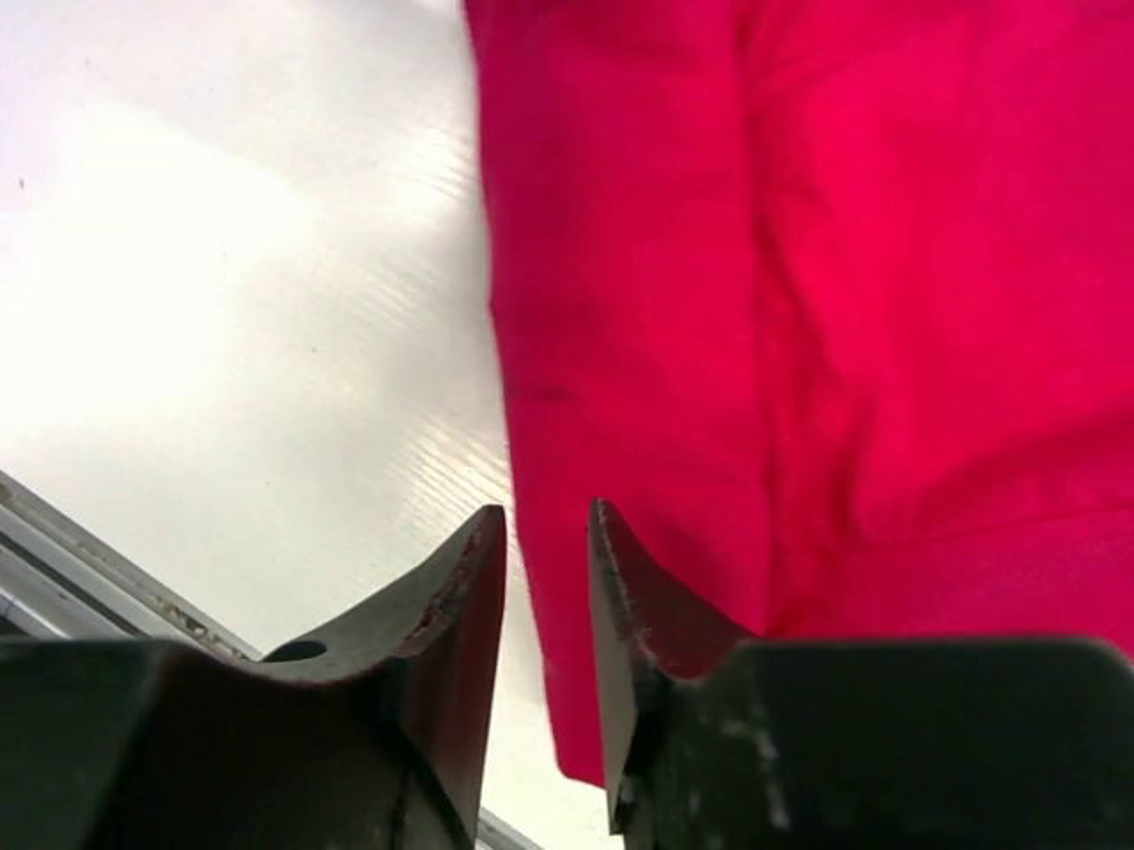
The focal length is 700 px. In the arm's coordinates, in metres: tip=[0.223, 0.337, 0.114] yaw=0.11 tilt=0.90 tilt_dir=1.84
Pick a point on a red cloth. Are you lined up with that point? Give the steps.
Red cloth: pixel (812, 239)
Going straight down, the gripper lands at: (590, 497)
Gap right in the picture ≈ 0.065 m
Gap up in the picture ≈ 0.075 m
Picture right, in the arm's axes = (cos(yaw), sin(yaw)) = (cos(0.11), sin(0.11)) = (0.994, 0.110)
Picture up, in the arm's axes = (-sin(yaw), cos(yaw)) = (-0.110, 0.994)
Move = gap right * picture right + gap up * picture up = 0.065 * (0.994, 0.110) + 0.075 * (-0.110, 0.994) = (0.056, 0.082) m
Target = tip + move = (0.223, 0.337) + (0.056, 0.082) = (0.279, 0.419) m
Distance to move = sqrt(0.056^2 + 0.082^2) = 0.099 m
Lined up (within 0.02 m)? 0.099 >= 0.02, so no
